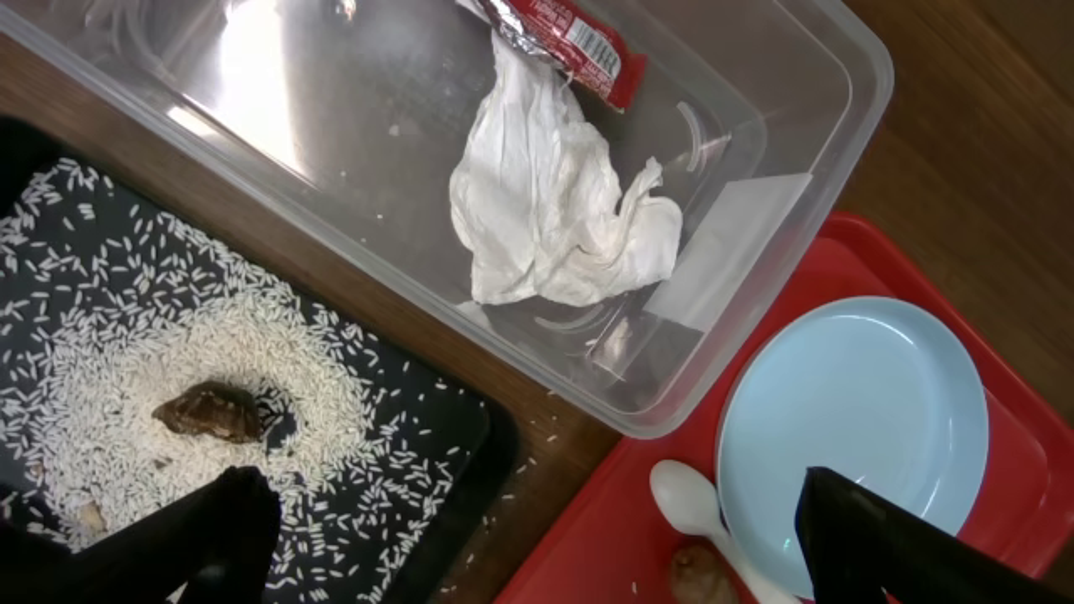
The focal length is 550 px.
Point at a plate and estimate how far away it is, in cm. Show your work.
Location: (860, 391)
Edges: (719, 494), (979, 379)
Size in the image = √((979 − 719)² + (494 − 379)²) = 284 px
True size ≈ 17.9 cm
Depth = focal length × true size / size in the image = 550 × 17.9 / 284 = 34.7 cm
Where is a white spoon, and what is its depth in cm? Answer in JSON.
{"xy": [683, 492], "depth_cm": 31.6}
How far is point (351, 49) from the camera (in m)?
0.268
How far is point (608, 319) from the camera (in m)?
0.299
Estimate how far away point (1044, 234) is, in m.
0.363
